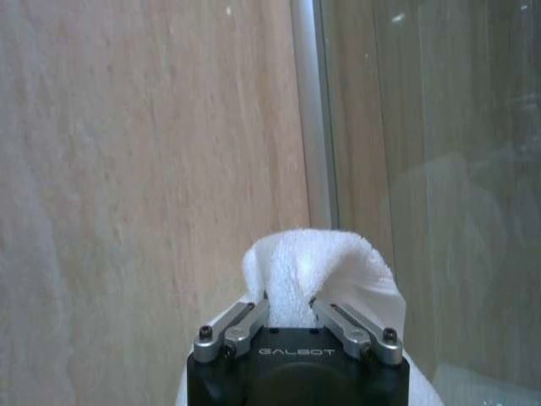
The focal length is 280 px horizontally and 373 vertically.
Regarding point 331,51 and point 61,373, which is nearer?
point 61,373

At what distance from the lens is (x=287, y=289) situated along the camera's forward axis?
18.0 cm

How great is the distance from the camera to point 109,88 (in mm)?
229

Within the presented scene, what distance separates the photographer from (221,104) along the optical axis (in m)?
0.301

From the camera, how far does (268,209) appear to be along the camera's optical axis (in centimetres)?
31.9

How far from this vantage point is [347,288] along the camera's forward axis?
20.2 centimetres

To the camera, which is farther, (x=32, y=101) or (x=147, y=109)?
(x=147, y=109)

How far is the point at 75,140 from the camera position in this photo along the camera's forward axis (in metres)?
0.212

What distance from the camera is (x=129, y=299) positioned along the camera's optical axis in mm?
236

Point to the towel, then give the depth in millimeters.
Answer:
[317,271], 186 millimeters

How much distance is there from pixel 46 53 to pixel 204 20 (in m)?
0.147

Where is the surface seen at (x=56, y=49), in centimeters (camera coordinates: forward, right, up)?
(20.5, -16.1, 8.9)

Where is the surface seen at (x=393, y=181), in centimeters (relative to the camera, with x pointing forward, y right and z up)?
(39.3, 17.5, 2.8)

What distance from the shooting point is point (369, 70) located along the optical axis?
1.290ft

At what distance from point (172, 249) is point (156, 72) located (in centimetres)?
12.6

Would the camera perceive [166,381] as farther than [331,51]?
No

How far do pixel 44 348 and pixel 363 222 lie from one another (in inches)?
15.21

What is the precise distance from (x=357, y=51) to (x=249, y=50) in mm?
173
